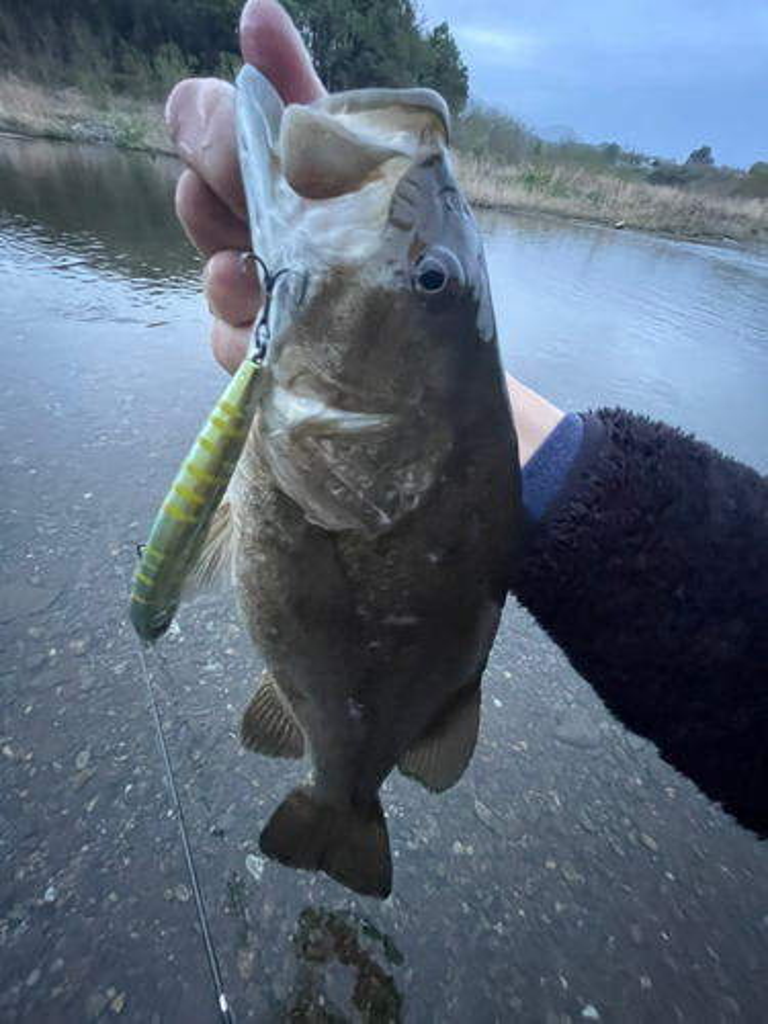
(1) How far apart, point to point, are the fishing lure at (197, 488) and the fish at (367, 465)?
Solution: 0.057 m
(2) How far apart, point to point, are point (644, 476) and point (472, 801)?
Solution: 0.173 m
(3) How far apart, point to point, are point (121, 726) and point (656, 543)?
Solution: 0.249 m
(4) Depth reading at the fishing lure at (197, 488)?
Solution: 0.205 m
